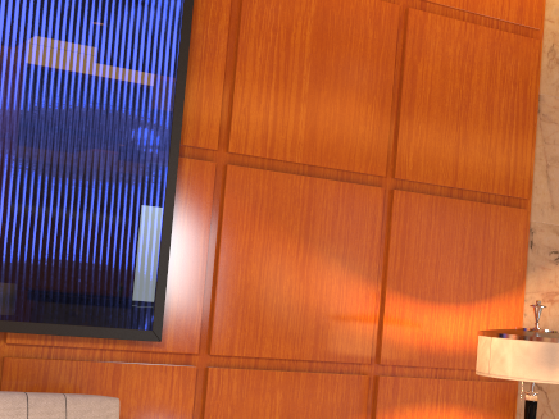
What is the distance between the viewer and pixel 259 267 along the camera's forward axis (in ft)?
14.9

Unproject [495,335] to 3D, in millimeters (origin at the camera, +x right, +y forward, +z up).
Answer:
(831, 4344, -483)

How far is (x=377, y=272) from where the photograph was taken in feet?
15.8

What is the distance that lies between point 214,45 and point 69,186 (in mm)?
832

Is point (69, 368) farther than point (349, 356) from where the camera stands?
No

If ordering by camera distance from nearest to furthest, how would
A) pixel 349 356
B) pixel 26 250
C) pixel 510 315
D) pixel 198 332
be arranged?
pixel 26 250
pixel 198 332
pixel 349 356
pixel 510 315

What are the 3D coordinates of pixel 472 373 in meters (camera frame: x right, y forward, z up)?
(0.87, 5.08, -0.74)

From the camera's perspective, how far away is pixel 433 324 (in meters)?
4.96

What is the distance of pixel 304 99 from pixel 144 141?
0.75 meters

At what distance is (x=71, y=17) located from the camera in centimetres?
415

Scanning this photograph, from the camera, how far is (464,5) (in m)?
5.09

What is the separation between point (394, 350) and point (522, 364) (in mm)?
726

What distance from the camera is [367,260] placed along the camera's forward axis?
480cm

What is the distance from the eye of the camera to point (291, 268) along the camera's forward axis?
4.62 m

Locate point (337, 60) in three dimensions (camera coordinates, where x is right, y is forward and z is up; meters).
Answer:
(0.25, 4.75, 0.62)

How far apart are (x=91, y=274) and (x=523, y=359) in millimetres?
1644

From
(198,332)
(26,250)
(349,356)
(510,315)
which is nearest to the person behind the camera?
(26,250)

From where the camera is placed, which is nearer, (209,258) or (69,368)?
(69,368)

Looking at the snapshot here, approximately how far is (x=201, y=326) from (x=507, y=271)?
1531 mm

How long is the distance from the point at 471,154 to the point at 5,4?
2155 mm

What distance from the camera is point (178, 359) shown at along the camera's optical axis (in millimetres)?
4394

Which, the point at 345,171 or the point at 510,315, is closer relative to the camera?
the point at 345,171

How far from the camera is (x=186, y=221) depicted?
14.4ft
